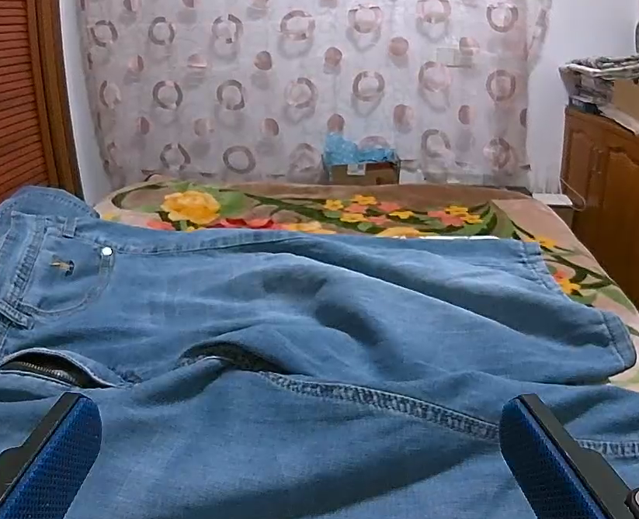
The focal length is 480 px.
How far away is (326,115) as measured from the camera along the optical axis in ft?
6.816

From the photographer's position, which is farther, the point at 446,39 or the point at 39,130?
the point at 446,39

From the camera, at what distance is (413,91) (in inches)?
78.60

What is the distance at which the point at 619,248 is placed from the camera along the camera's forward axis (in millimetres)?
1515

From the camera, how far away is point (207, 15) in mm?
1935

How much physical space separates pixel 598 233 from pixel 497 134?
0.630m

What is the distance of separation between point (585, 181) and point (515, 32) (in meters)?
0.716

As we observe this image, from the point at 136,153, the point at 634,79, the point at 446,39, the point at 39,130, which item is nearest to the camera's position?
the point at 39,130

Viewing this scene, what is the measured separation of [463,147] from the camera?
2044 mm

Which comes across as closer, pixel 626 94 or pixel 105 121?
pixel 626 94

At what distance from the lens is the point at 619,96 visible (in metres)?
1.489

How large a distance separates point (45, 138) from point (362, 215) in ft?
3.339

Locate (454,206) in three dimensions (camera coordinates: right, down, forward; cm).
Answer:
(38.9, -15.1, 133.3)

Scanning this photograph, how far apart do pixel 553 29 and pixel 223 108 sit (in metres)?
1.584

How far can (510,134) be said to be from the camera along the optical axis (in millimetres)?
1983

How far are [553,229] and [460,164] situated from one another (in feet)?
3.102

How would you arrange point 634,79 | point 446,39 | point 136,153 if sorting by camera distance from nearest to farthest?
point 634,79 < point 446,39 < point 136,153

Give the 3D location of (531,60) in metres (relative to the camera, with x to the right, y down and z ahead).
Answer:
(0.956, -0.885, 1.856)

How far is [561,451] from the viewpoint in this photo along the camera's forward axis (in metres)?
0.083

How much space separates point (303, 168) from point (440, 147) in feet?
2.087

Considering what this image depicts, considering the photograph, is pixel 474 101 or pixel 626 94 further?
pixel 474 101

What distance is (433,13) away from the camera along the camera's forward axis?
1.841m

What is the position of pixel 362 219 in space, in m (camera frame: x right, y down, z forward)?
(0.111, -0.103, 1.238)
